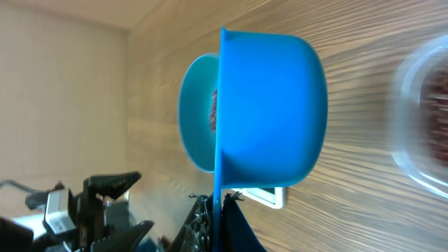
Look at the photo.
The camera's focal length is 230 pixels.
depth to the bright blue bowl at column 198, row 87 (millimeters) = 386
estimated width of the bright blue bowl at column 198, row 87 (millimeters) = 56
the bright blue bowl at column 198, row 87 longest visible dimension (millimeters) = 163
